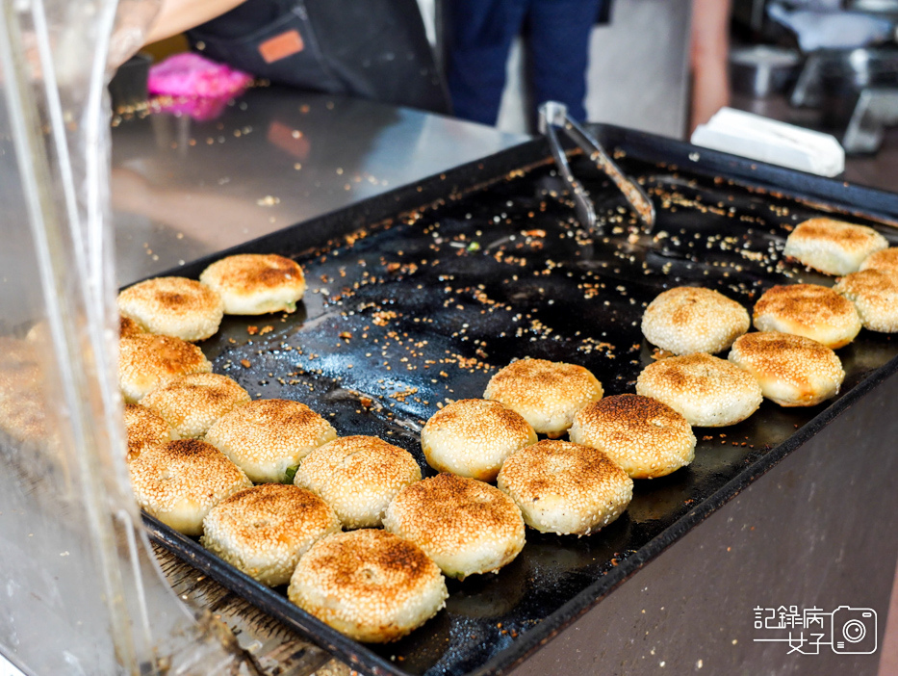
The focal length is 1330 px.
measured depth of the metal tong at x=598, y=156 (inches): 47.5
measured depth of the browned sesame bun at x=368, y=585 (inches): 30.7
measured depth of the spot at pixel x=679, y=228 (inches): 46.7
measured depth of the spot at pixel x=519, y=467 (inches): 34.2
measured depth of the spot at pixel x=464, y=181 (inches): 49.1
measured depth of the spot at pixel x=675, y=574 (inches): 33.7
